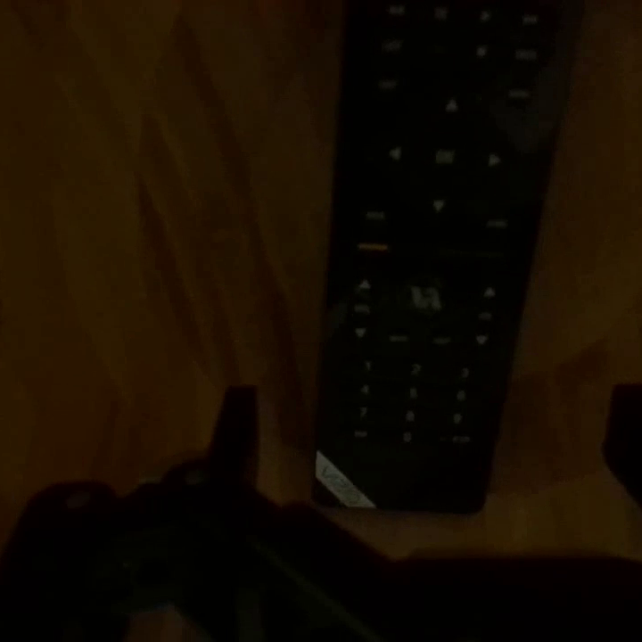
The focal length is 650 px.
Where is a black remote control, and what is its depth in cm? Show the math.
Pixel: (432, 267)
Opposite edges: (328, 241), (533, 260)
Size in pixels = sqrt((533 - 328)^2 + (260 - 241)^2) = 206 px
Actual size: about 5.7 cm
Depth = focal length * actual size / size in pixels = 650 * 5.7 / 206 = 18.0 cm
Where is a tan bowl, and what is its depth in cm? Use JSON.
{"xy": [53, 233], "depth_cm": 17.3}
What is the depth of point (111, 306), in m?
0.20
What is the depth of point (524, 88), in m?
0.16
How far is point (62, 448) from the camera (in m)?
0.19
